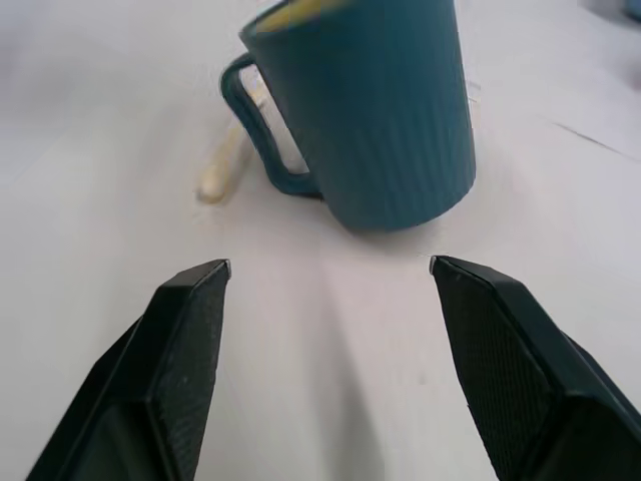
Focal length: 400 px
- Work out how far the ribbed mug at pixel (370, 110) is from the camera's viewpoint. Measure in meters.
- 0.137 meters.
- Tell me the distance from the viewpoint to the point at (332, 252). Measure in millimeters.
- 188 millimeters.
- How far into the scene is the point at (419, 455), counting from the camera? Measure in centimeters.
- 13.2 centimeters.
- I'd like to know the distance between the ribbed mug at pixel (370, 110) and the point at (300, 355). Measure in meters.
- 0.095 meters.
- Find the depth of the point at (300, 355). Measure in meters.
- 0.154 meters.
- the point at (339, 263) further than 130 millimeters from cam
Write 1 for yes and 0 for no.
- 1
